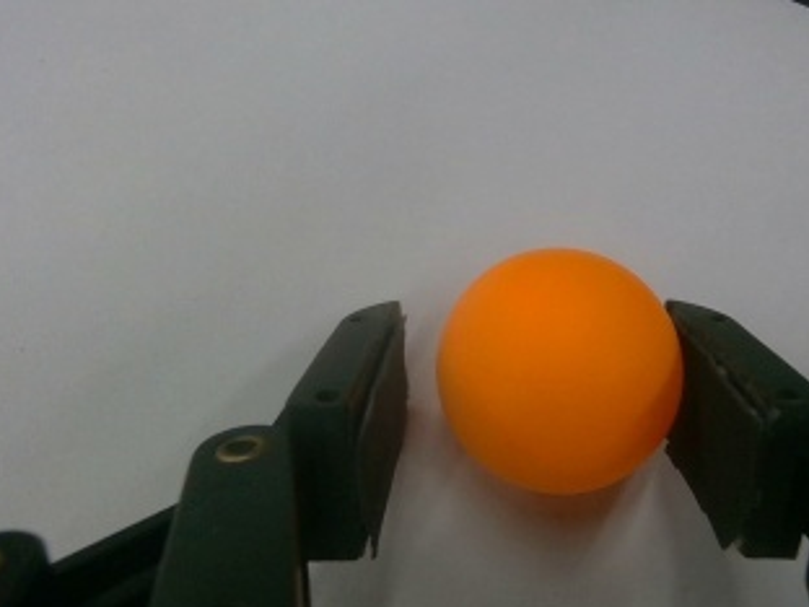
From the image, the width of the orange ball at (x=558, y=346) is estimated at 3.3 cm.
